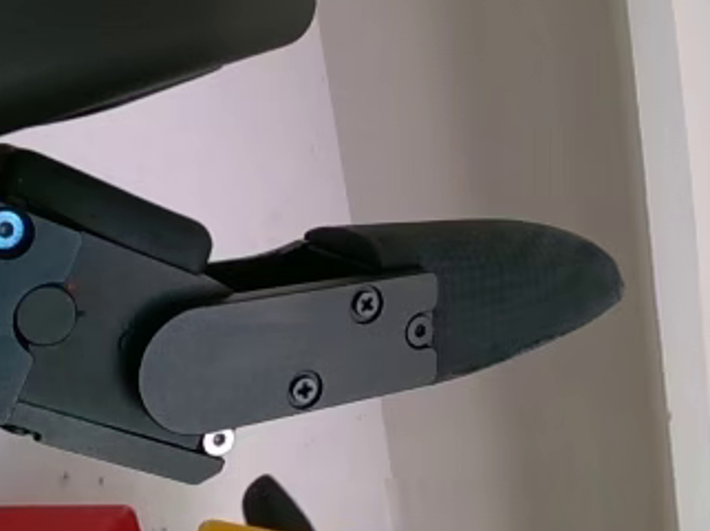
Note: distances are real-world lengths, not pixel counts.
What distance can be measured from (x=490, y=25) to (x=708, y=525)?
33.3 centimetres

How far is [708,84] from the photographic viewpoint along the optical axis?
1.623 ft

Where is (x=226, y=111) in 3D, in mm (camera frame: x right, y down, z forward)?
(-59, -70, 389)

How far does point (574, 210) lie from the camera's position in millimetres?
536

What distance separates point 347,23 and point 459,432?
279mm

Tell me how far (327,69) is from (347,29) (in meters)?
0.028

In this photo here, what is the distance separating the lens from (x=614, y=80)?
1.670 ft

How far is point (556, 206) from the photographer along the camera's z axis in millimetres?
538

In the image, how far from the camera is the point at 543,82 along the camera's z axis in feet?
1.700

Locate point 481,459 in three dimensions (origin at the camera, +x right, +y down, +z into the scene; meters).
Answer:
(0.082, 0.129, 0.599)

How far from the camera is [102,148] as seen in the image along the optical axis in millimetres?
283

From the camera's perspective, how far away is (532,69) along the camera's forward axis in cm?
51.7

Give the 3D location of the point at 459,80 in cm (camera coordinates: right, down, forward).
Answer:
(6.2, -11.2, 52.8)

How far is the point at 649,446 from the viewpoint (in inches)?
22.41

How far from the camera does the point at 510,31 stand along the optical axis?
51.4 centimetres
